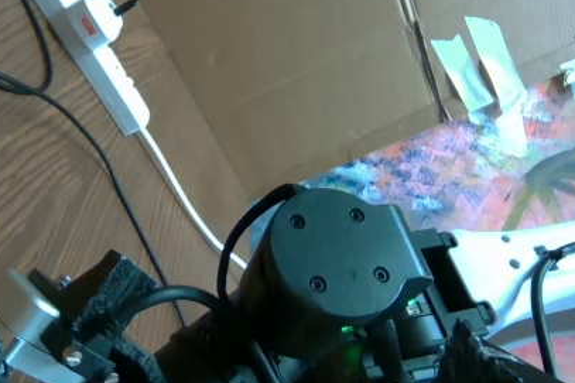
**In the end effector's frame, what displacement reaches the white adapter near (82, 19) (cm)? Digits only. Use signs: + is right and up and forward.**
[-14.6, 2.5, 40.8]

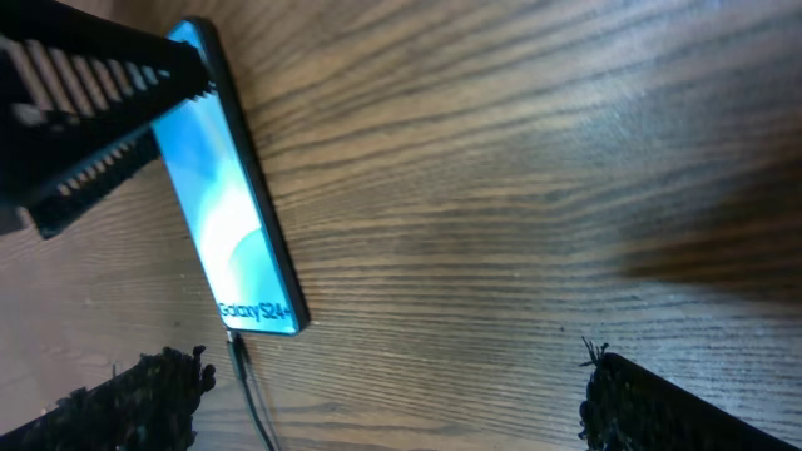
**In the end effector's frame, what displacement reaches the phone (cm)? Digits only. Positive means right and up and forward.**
[-9.6, 2.9, 12.5]

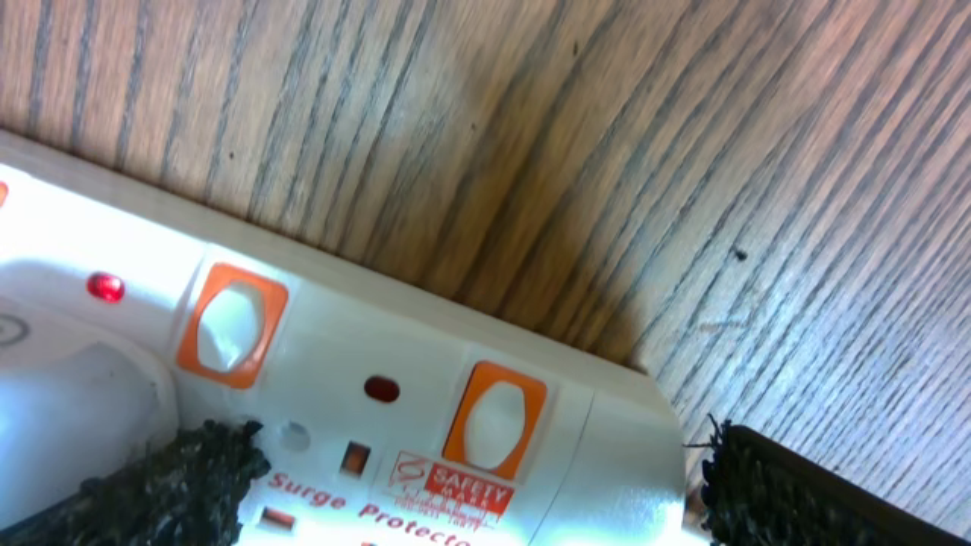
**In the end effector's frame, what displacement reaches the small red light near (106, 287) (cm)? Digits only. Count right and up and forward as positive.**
[-6.8, 3.2, 0.7]

